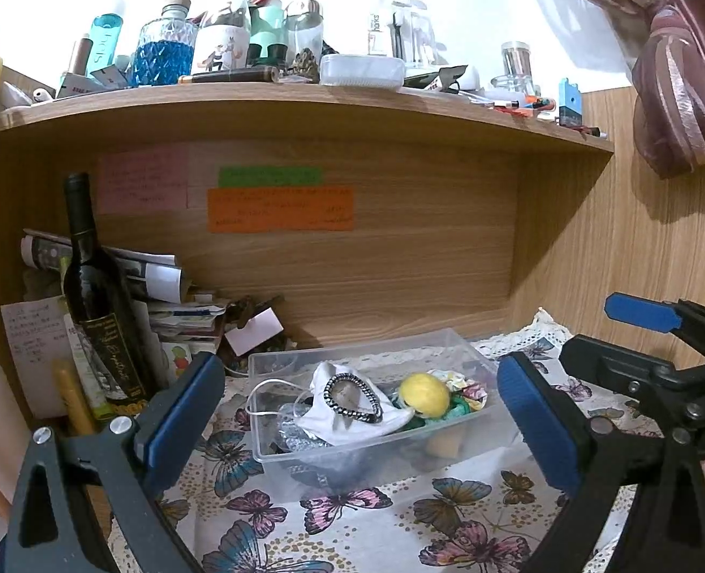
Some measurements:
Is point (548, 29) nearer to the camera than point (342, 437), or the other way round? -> point (342, 437)
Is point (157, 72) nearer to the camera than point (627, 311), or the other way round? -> point (627, 311)
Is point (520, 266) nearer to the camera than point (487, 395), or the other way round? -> point (487, 395)
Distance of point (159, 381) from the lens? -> 12.9 inches
